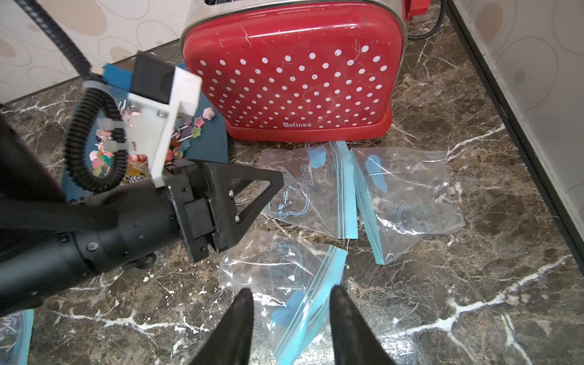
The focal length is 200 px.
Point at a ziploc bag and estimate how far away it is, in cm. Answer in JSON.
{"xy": [402, 178], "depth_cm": 31.0}
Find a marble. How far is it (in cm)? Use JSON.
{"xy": [479, 298], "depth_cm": 25.6}
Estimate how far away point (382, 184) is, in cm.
31.2
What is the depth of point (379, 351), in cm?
6.0
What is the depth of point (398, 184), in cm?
30.9
